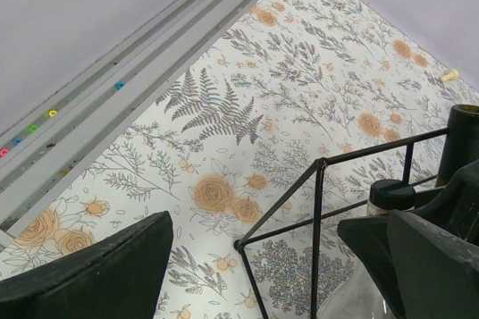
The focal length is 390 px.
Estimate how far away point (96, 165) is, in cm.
39.1
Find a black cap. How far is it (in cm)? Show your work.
Position in the image: (391, 193)
Endpoints: (369, 194), (415, 194)
Apparent span = 415 − 369 = 46 px
Physical span ≈ 2.8 cm
Depth = focal length × physical span ÷ apparent span = 390 × 2.8 ÷ 46 = 23.7 cm
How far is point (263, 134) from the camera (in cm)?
48.7
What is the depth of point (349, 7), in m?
0.672
